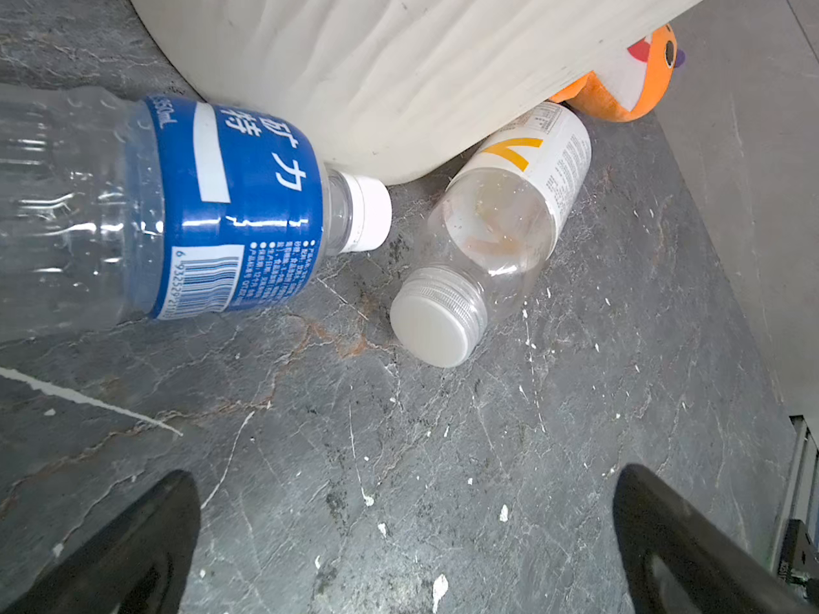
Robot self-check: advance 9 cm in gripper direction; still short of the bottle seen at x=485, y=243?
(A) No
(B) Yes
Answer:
B
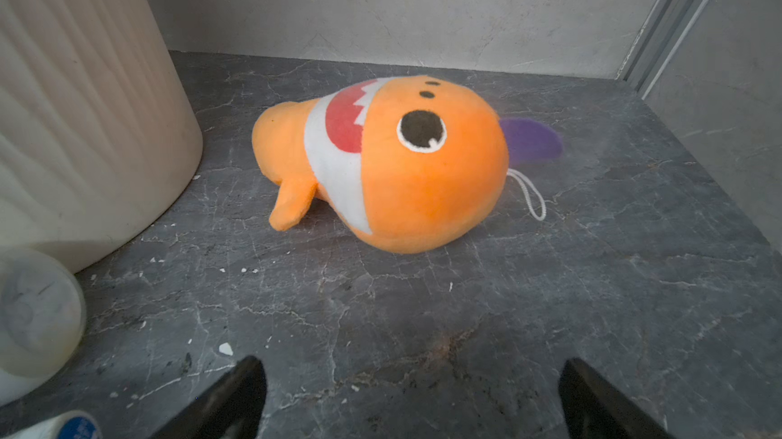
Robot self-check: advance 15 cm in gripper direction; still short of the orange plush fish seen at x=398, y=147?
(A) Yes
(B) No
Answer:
B
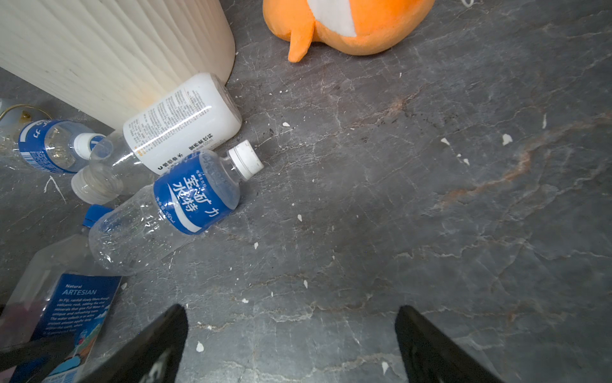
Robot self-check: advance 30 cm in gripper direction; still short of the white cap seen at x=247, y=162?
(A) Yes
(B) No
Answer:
B
